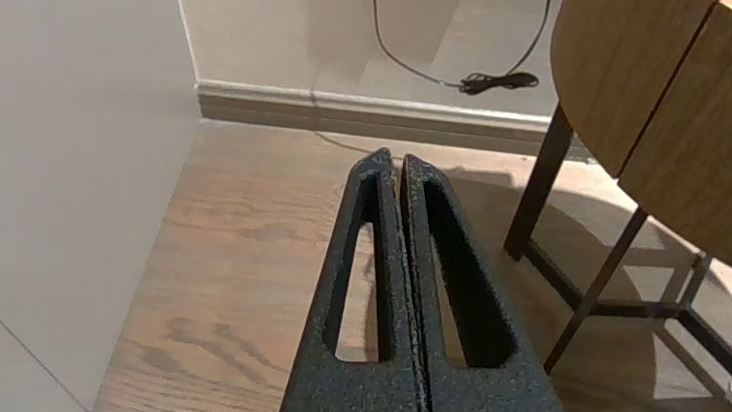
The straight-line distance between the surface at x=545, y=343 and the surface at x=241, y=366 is 393 millimeters.
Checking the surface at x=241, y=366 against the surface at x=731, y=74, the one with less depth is the surface at x=731, y=74.
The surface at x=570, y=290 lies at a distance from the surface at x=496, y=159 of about 267 millimeters.
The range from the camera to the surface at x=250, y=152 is 998 millimeters.
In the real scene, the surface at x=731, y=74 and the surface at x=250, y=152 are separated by 762 millimeters, point to point.
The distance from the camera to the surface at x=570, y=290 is 834 millimeters.
